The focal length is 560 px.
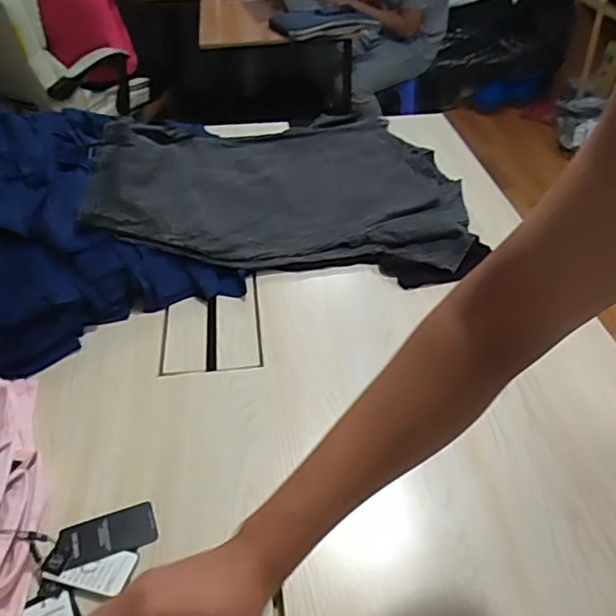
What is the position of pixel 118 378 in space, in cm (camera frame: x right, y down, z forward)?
(-26.2, 9.7, 76.9)

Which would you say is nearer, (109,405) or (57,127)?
(109,405)

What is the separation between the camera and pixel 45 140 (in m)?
1.023

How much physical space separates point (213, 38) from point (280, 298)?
4.741 ft

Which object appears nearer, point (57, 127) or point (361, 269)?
point (361, 269)

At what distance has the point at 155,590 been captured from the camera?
374 millimetres

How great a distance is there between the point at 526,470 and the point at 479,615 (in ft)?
0.559

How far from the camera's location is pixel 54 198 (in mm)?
846

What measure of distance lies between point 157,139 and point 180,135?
97mm

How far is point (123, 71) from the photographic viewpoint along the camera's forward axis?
7.747ft

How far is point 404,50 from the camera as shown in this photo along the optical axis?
2.213 metres

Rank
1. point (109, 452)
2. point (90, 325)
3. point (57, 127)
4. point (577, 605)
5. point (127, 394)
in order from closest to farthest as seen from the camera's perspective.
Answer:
1. point (577, 605)
2. point (109, 452)
3. point (127, 394)
4. point (90, 325)
5. point (57, 127)

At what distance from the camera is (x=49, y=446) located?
677 mm

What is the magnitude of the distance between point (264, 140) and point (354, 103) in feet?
3.348

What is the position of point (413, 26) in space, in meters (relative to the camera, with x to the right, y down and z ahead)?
(0.448, -1.193, 2.364)

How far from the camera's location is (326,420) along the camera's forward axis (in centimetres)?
73.2

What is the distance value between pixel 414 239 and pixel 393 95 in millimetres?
1634

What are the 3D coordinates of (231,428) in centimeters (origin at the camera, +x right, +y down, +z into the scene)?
(-9.9, 15.5, 72.0)

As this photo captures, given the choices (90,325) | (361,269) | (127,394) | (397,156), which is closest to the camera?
(127,394)

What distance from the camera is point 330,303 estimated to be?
2.965 ft

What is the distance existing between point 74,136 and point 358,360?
0.710 metres

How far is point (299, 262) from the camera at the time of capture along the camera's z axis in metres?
0.965
